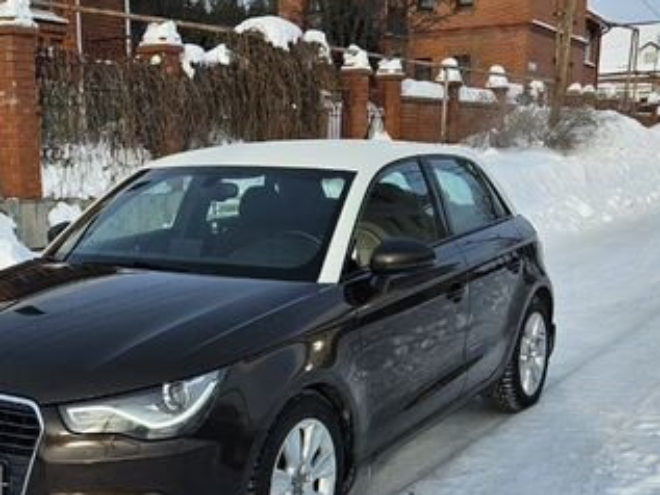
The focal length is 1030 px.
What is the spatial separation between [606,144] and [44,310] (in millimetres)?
25357

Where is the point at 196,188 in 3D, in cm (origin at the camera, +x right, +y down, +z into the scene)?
(-67, -29, 513)

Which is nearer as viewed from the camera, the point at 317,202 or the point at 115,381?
the point at 115,381

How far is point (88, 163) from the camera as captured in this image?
520 inches

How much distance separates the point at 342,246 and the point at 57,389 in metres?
1.60

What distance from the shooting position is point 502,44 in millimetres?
42344

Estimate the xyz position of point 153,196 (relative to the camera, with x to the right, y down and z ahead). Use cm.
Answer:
(-91, -26, 523)

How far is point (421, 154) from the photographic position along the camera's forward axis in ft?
18.6

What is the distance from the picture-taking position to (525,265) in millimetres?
6346

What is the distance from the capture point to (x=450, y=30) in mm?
43349

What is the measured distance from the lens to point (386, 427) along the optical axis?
4.58m

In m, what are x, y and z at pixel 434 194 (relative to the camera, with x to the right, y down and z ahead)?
(0.54, -0.27, 5.63)

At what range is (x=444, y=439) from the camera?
569 centimetres

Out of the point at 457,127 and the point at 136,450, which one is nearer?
the point at 136,450

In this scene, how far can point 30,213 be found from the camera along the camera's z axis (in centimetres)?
1183

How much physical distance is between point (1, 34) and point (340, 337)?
8944 millimetres

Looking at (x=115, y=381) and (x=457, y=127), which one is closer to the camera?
(x=115, y=381)

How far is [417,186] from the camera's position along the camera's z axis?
5461mm

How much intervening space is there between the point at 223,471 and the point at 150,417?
1.08ft

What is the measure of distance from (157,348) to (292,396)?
577mm

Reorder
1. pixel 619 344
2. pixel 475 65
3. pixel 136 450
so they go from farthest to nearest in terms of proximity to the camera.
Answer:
pixel 475 65
pixel 619 344
pixel 136 450

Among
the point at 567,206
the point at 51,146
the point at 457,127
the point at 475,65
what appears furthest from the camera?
the point at 475,65

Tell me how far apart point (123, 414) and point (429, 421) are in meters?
2.08
